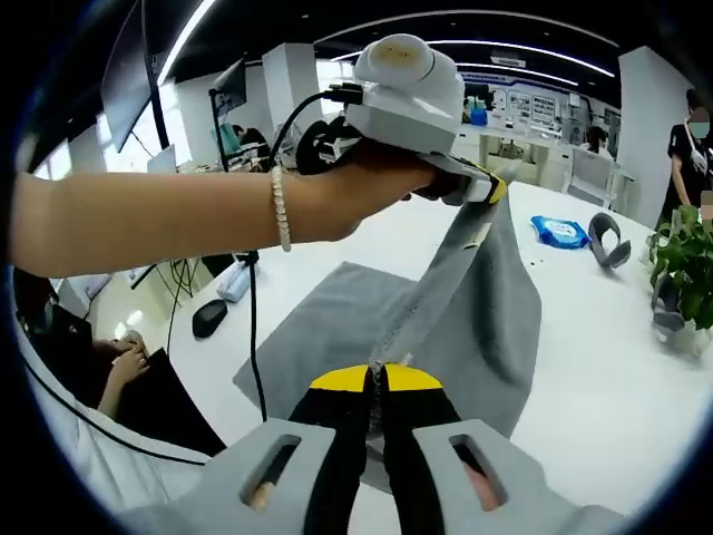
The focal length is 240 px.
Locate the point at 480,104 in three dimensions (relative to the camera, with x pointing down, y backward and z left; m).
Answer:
(-3.697, -4.203, -2.648)

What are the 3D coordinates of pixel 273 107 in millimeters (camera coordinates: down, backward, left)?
(-2907, -3520, 1810)

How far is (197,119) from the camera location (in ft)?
8.975

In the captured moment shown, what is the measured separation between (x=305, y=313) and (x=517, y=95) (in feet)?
21.644

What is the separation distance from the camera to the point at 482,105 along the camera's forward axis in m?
4.222

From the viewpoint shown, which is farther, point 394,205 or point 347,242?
point 394,205

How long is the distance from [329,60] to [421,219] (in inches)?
231.24

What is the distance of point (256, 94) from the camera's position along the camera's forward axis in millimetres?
3319

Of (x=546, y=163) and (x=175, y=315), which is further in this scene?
(x=546, y=163)

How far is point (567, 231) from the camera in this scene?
485 mm

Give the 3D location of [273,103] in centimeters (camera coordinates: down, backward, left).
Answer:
(-298.0, -346.2, 180.3)

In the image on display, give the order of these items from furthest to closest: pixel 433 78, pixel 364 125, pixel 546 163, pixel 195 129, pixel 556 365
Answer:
pixel 195 129
pixel 546 163
pixel 556 365
pixel 364 125
pixel 433 78

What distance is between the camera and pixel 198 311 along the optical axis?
15.02 inches

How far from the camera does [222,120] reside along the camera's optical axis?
130.1 centimetres

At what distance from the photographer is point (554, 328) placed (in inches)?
12.12

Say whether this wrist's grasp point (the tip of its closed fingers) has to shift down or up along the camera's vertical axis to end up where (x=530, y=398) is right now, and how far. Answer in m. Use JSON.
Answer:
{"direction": "down", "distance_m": 0.139}

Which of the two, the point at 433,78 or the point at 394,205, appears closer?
the point at 433,78

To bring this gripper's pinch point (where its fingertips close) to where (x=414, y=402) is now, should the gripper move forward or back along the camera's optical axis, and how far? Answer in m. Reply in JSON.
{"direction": "back", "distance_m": 0.056}

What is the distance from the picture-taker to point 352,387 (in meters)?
0.084

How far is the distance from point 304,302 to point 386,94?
386mm

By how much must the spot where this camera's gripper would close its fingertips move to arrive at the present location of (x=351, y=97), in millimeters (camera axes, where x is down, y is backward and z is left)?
(-163, 0, 23)

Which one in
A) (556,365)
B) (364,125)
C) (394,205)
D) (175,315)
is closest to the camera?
(364,125)

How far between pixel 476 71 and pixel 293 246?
666.9 centimetres

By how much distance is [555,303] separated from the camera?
34.7 cm

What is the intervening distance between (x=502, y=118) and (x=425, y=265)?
3137mm

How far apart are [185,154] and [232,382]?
446.5 cm

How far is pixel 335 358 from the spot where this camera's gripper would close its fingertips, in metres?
0.231
